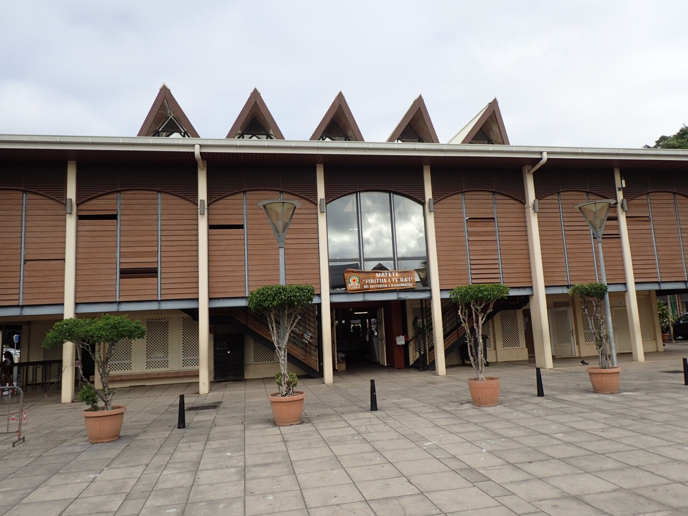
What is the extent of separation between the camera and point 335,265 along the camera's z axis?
15594 mm

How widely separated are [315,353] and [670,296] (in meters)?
38.4

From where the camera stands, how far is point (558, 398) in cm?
1063

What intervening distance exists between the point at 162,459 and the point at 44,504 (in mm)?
1872

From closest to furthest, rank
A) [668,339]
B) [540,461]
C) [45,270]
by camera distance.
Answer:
1. [540,461]
2. [45,270]
3. [668,339]

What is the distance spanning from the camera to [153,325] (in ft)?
56.5

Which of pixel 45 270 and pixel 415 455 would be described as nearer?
pixel 415 455

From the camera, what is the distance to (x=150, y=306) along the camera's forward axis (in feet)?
46.6

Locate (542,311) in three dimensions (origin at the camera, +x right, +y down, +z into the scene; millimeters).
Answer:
(7269, 1945, 16375)

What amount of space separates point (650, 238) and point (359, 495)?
17742mm

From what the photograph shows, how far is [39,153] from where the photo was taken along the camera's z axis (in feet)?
44.3

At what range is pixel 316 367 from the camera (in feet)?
54.9

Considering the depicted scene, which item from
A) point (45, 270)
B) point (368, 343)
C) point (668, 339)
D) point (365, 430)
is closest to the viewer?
point (365, 430)

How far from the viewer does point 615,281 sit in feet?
56.8

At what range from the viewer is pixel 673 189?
59.6 ft

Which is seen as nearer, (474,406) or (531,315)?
(474,406)

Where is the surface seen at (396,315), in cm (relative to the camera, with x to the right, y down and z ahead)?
(220, 240, 1877)

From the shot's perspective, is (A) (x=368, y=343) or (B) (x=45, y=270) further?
(A) (x=368, y=343)

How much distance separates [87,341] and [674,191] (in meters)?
21.2

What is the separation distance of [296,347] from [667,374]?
475 inches

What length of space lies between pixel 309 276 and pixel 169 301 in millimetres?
4599

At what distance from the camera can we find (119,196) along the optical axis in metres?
14.6

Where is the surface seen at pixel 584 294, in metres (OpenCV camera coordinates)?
(6.23, 0.94, 11.60)
